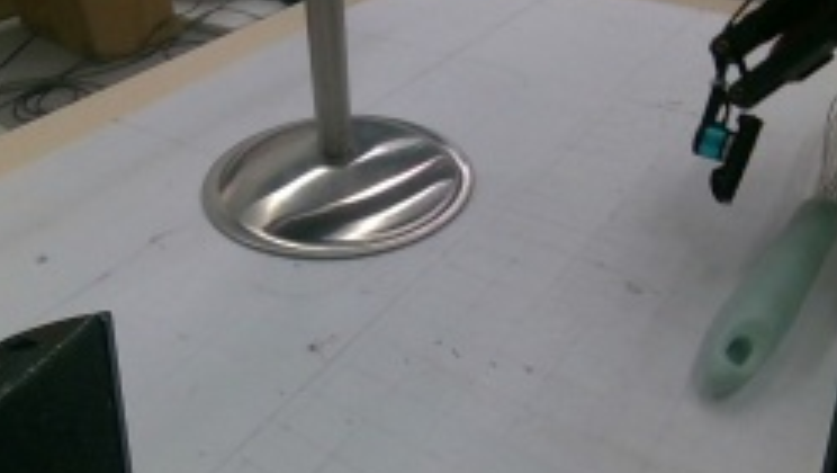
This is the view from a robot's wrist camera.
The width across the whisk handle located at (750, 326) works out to 23 millimetres.
